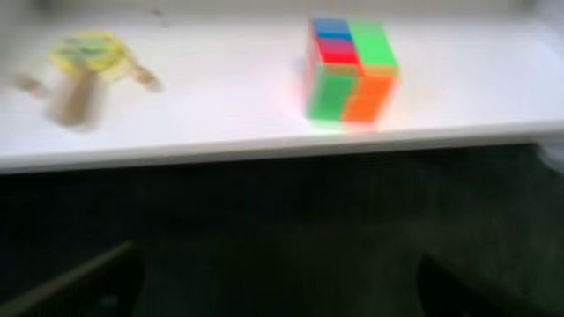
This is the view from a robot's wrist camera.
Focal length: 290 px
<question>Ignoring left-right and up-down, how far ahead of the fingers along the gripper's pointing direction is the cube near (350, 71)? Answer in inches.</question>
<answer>4.6</answer>
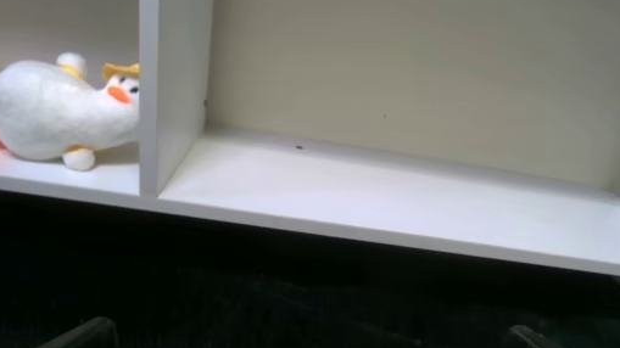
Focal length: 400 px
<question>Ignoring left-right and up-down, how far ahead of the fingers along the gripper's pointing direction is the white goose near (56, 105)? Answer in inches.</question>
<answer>8.9</answer>
